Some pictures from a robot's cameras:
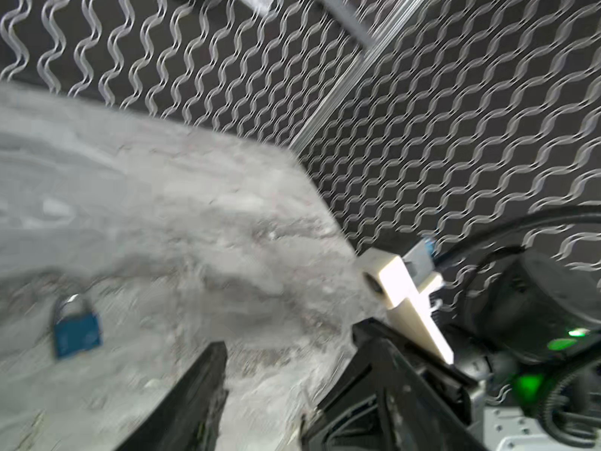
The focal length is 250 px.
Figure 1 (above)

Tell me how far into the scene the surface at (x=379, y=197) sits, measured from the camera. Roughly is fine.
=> Its depth is about 30 inches.
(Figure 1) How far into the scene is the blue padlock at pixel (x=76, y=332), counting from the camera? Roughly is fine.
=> About 11 inches.
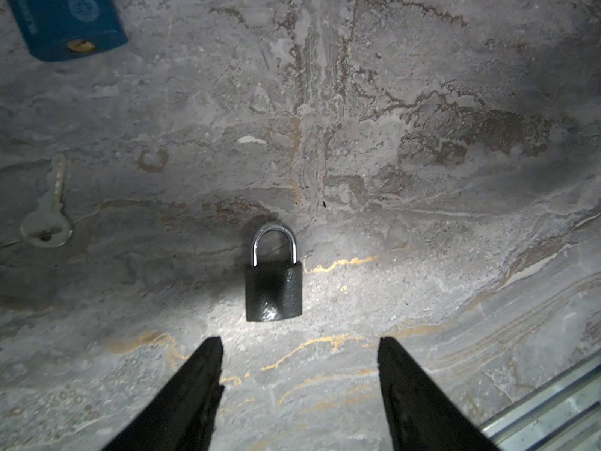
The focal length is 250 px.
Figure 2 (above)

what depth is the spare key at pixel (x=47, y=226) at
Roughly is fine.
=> 5 inches from the camera.
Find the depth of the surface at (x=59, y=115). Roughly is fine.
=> Close to 5 inches.
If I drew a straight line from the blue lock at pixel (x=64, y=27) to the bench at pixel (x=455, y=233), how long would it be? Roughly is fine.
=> Best guess: 9 inches.
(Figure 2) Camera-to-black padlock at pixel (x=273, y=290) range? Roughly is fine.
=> It's about 5 inches away.
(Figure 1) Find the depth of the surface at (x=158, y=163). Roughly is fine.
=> 19 inches, roughly.
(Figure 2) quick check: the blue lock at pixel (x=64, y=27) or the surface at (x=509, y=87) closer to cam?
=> The blue lock at pixel (x=64, y=27) is closer.
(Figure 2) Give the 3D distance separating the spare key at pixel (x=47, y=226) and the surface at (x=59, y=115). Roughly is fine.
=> Close to 2 inches.
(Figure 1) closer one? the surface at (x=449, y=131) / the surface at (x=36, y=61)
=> Closer: the surface at (x=36, y=61)
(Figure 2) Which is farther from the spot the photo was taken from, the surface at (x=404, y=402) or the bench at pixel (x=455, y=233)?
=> It's the bench at pixel (x=455, y=233).
